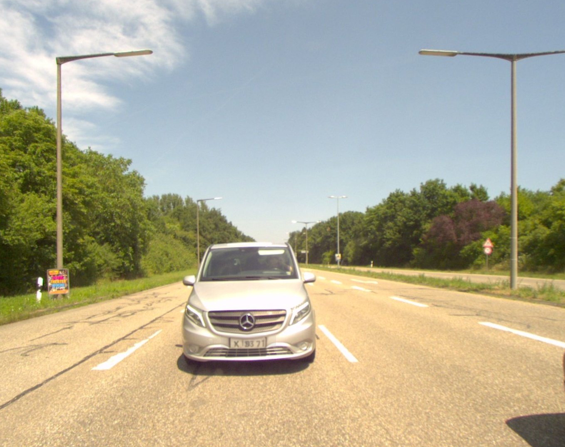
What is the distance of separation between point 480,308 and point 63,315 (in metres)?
12.9

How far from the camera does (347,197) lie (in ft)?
151

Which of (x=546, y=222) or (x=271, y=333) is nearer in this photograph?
(x=271, y=333)

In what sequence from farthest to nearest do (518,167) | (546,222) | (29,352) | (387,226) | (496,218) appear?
(387,226)
(496,218)
(546,222)
(518,167)
(29,352)

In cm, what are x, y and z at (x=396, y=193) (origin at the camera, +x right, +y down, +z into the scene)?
(1966, -481, 6794)

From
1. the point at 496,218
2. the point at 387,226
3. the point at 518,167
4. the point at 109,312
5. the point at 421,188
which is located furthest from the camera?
the point at 387,226

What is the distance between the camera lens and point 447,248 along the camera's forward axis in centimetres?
4827

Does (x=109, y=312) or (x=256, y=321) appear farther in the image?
(x=109, y=312)

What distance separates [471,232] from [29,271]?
42.0 m

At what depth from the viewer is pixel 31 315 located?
10192mm

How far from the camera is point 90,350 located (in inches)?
266

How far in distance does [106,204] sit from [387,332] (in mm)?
26680

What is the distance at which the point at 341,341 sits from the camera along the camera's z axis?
730cm

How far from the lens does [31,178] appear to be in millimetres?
18949

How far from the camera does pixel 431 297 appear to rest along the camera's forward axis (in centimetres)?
1475

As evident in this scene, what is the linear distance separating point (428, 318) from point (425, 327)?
1306 millimetres

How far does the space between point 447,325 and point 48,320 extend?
35.6ft

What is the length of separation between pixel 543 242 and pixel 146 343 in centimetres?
3671

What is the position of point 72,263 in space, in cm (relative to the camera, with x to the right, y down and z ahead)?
(-1312, 253, 2272)

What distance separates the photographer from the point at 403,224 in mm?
59175

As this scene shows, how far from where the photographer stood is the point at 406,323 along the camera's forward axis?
9.25 meters

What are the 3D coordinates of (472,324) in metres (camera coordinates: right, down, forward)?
(4.45, 2.40, 9.01)
